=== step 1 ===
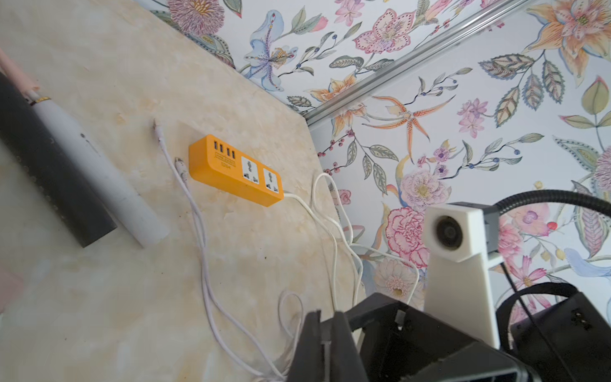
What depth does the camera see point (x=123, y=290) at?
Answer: 247 mm
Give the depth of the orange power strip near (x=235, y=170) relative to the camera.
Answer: 383 mm
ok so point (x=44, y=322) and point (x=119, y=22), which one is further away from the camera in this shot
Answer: point (x=119, y=22)
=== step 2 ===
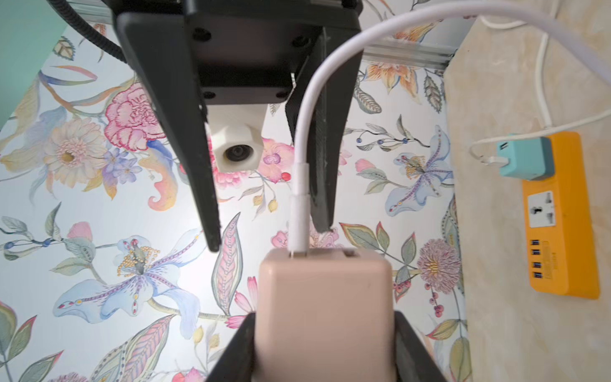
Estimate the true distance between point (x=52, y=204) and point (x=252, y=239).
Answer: 384 mm
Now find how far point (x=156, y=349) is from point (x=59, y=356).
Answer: 145 mm
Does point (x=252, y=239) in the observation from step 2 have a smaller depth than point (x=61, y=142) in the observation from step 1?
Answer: nope
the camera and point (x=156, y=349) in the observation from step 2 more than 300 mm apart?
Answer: yep
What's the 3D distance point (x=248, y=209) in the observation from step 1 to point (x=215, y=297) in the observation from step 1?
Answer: 135 mm
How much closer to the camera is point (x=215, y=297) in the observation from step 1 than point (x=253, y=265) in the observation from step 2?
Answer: 205 mm
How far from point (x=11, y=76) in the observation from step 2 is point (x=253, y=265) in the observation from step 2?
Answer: 840 mm
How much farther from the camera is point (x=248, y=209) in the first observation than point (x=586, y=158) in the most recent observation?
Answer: 166 mm
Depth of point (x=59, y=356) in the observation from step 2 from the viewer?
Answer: 488 mm
